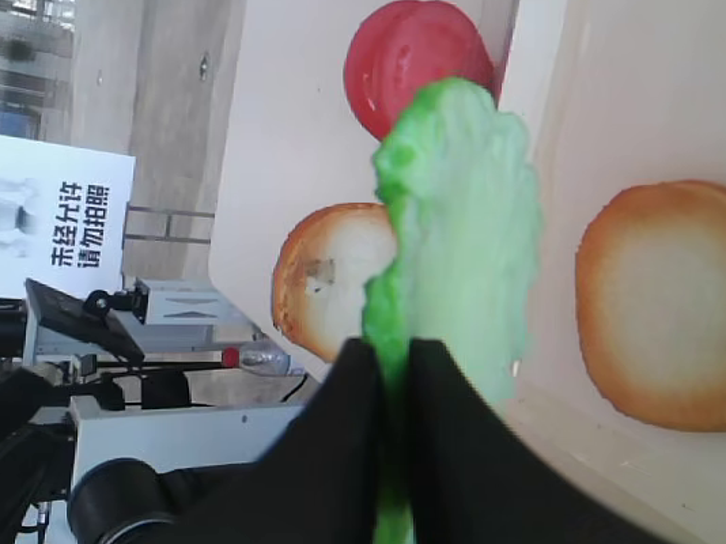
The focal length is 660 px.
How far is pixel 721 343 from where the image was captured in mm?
233

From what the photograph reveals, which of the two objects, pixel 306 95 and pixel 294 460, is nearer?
pixel 294 460

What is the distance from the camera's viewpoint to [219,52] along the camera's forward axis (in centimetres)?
322.2

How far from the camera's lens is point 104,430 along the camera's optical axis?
89.7 cm

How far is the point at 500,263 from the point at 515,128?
0.031m

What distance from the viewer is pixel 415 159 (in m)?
0.120

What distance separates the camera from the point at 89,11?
450.8cm

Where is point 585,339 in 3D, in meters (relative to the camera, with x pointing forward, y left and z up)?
(0.283, -0.096, -0.029)

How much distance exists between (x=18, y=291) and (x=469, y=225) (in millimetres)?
2651

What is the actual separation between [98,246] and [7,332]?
45.58 inches

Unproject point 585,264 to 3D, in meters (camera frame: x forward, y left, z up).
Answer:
(0.285, -0.097, 0.003)

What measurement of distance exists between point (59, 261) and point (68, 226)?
5.45 inches

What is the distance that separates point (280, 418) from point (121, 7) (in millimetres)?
4087

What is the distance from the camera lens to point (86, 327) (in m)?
1.130

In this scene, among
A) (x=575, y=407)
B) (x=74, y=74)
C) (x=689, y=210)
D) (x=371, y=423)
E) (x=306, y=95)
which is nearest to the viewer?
(x=371, y=423)

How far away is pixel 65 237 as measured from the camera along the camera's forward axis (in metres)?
2.467

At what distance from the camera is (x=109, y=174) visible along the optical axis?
245.0 cm

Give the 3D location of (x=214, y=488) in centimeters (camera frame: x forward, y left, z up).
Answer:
(46.0, 9.9, -14.5)

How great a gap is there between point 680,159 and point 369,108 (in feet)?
0.476

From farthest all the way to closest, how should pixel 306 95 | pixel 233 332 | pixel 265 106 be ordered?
pixel 233 332
pixel 265 106
pixel 306 95

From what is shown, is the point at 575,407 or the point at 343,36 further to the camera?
the point at 343,36

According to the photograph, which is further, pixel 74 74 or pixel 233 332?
pixel 74 74

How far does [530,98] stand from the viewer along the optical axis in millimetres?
326
